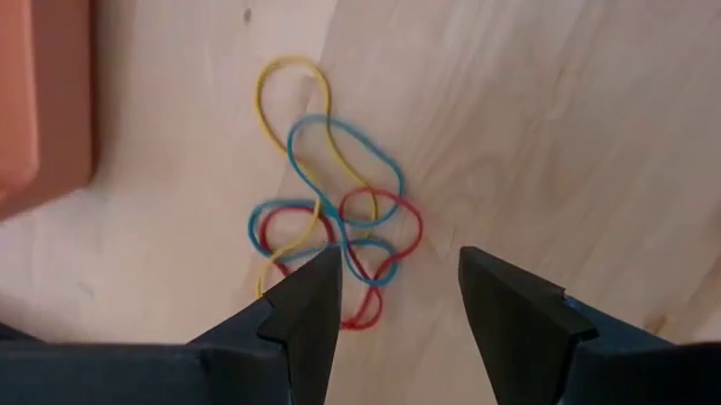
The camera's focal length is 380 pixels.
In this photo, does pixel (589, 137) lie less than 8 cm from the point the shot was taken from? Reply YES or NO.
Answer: NO
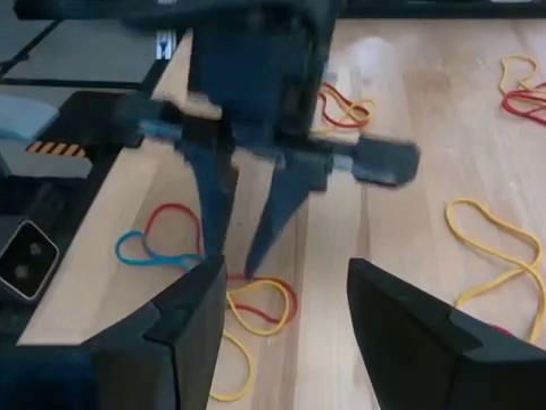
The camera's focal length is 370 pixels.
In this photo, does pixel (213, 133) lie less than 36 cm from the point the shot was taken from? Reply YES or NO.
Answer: YES
